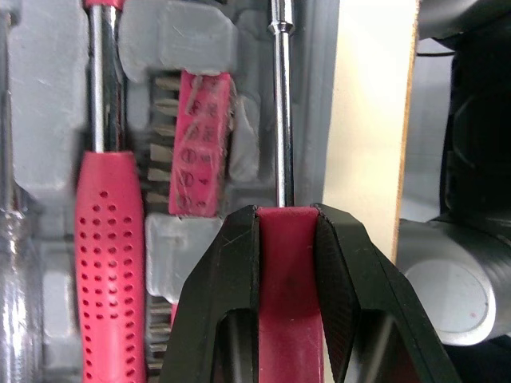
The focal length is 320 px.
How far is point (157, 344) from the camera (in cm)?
11.6
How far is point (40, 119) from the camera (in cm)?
9.8
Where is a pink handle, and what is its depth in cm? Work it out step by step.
Location: (108, 219)
Opposite edges: (77, 267), (143, 267)
Size in pixels = 143 - 77 = 66 px
Physical size: about 2.1 cm
Depth = focal length * physical size / size in pixels = 320 * 2.1 / 66 = 10.2 cm
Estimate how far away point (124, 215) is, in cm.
10.3
